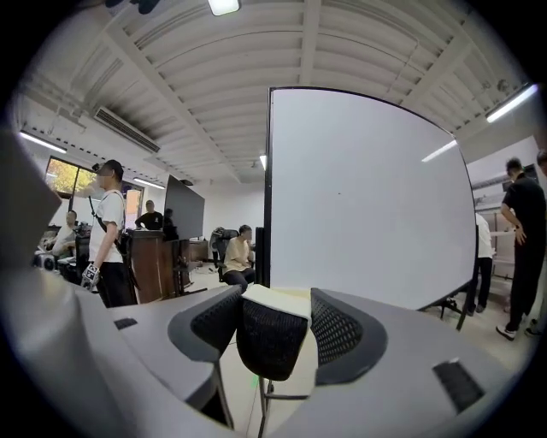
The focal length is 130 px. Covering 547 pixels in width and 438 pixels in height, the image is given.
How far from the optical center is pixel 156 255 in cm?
132.0

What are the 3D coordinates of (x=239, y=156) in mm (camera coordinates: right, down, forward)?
(-891, -1589, 2988)

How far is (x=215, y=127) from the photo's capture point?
192.6cm

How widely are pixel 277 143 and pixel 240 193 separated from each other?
3771 millimetres

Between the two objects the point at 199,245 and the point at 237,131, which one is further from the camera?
the point at 199,245

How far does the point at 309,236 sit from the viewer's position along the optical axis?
1.081ft

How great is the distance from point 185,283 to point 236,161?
2.992m

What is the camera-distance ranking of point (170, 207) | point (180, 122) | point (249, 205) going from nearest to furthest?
point (170, 207)
point (180, 122)
point (249, 205)

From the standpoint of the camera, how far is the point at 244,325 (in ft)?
0.283

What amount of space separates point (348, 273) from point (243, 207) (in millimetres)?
3794

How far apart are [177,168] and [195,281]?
127.61 inches

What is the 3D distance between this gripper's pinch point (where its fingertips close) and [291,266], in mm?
235

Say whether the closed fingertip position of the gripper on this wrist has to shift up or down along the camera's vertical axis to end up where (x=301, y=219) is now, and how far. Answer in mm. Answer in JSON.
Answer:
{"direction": "up", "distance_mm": 55}

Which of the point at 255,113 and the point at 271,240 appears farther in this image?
the point at 255,113

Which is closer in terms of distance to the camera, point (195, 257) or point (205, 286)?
point (205, 286)

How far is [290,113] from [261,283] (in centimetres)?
55.0

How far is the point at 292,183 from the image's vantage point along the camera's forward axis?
346 millimetres

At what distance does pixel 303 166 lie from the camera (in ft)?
1.141

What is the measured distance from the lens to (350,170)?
33.4cm

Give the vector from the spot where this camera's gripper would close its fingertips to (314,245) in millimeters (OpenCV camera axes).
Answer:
(109, 14, 219)

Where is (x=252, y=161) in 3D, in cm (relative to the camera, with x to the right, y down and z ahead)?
(-59.8, -155.7, 320.0)

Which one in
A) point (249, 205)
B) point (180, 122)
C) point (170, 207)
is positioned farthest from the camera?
point (249, 205)

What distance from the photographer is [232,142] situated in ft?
7.871

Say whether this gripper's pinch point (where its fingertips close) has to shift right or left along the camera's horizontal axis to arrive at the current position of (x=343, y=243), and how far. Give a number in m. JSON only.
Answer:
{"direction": "right", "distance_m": 0.189}

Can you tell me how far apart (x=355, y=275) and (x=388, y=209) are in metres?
0.220

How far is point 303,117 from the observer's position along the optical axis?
1.191 feet

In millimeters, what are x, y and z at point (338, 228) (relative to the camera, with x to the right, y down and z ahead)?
(168, 23, 324)
